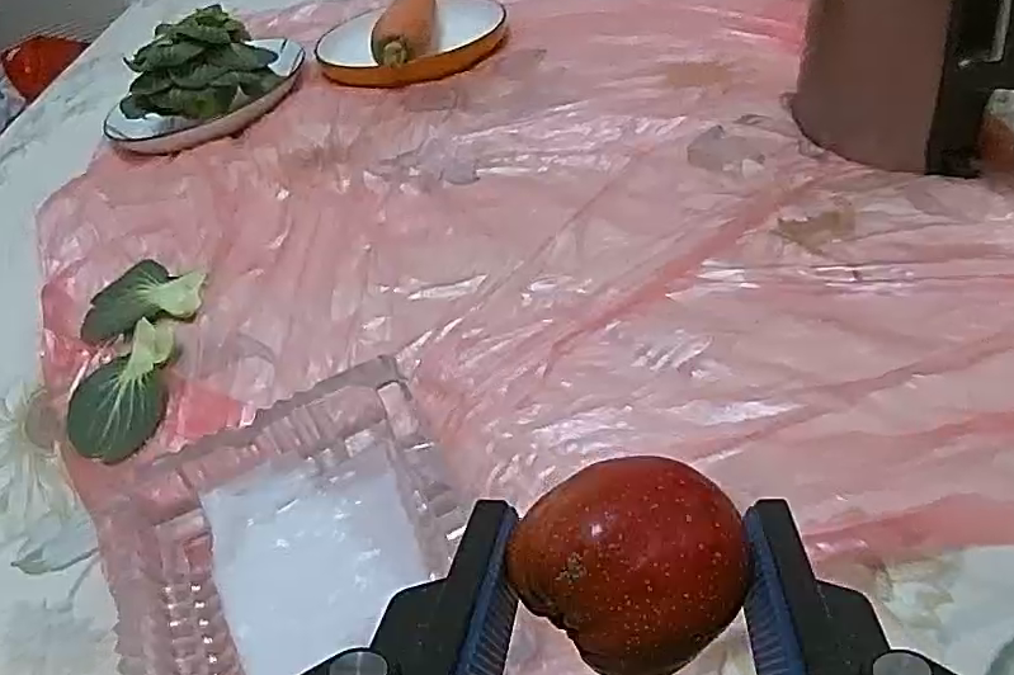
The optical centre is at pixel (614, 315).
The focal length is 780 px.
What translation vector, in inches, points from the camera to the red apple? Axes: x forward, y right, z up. (3.9, 0.0, -1.2)
